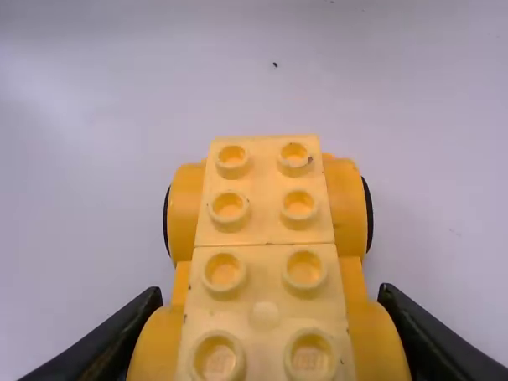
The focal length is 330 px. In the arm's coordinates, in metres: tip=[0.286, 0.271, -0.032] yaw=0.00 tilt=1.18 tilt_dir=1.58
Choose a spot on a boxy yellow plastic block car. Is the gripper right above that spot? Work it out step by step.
Boxy yellow plastic block car: pixel (265, 268)
Where the gripper would land: (271, 304)
Offset right in the picture ≈ 0.000 m
Offset up in the picture ≈ -0.004 m
Picture right, in the arm's axes = (cos(yaw), sin(yaw)) = (cos(0.00), sin(0.00)) = (1.000, 0.000)
Picture up, in the arm's axes = (-sin(yaw), cos(yaw)) = (0.000, 1.000)
Move = offset right × picture right + offset up × picture up = 0.000 × (1.000, 0.000) + (-0.004) × (0.000, 1.000) = (0.000, -0.004) m
New position = tip + move = (0.286, 0.271) + (0.000, -0.004) = (0.286, 0.267) m
Length of the move = √(0.000² + (-0.004)²) = 0.004 m
Lined up (within 0.02 m)? 0.004 < 0.02, so yes
